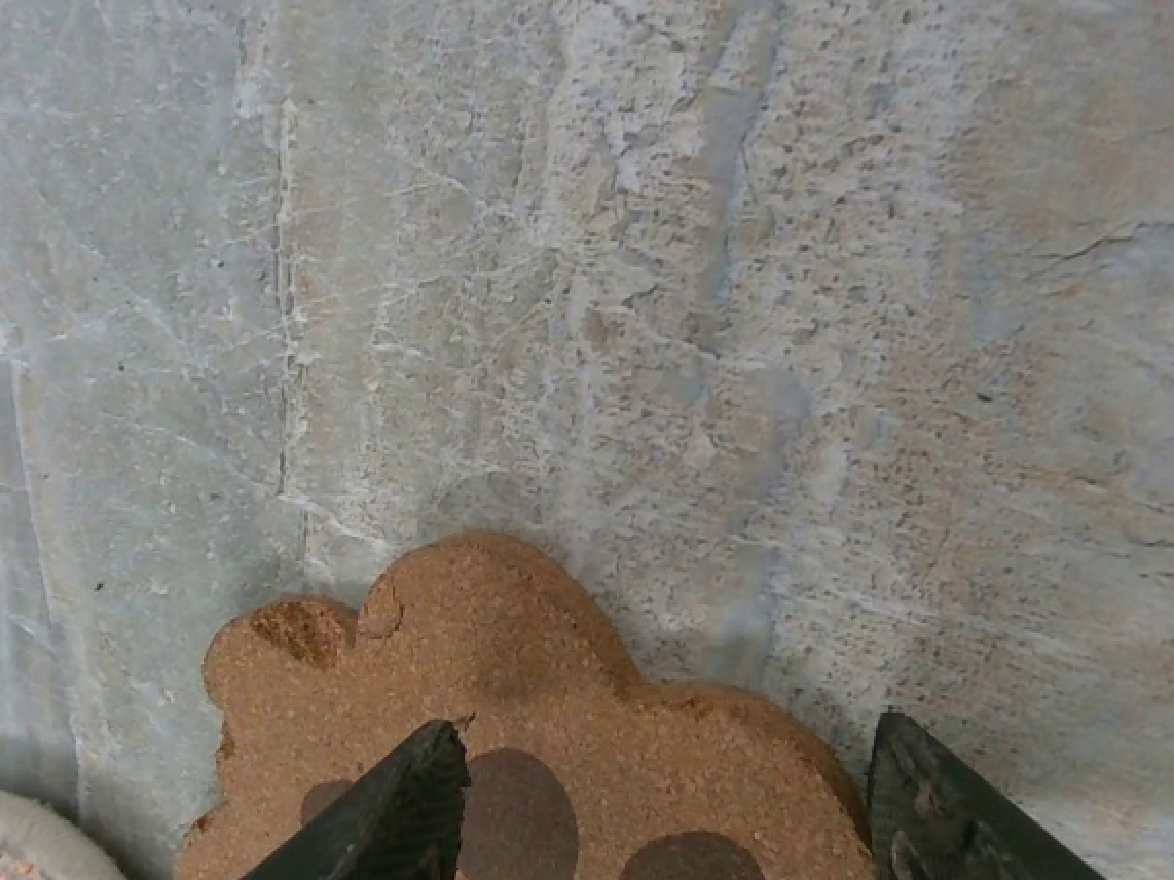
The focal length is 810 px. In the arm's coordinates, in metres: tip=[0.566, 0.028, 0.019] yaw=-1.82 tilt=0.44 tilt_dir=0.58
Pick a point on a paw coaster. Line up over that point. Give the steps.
Paw coaster: pixel (648, 821)
Going straight down, the gripper lands at: (677, 746)
Error right in the picture: about -0.003 m
Error up in the picture: about -0.011 m
Picture right, in the arm's axes = (cos(yaw), sin(yaw)) = (cos(-1.82), sin(-1.82)) = (-0.247, -0.969)
Picture up, in the arm's axes = (-sin(yaw), cos(yaw)) = (0.969, -0.247)
Move = error right * picture right + error up * picture up = -0.003 * (-0.247, -0.969) + (-0.011) * (0.969, -0.247) = (-0.010, 0.006) m
New position = tip + move = (0.566, 0.028) + (-0.010, 0.006) = (0.556, 0.034) m
Distance to move = sqrt((-0.010)^2 + 0.006^2) = 0.012 m
Lined up already (within 0.02 m)? 0.012 < 0.02, so yes
